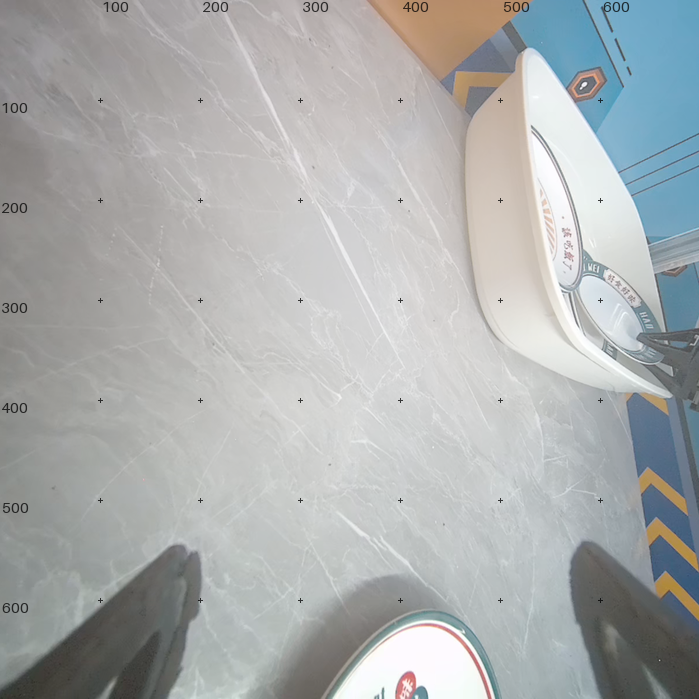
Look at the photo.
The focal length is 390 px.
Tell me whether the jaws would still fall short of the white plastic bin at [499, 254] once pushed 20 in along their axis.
no
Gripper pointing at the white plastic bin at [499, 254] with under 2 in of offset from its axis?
no
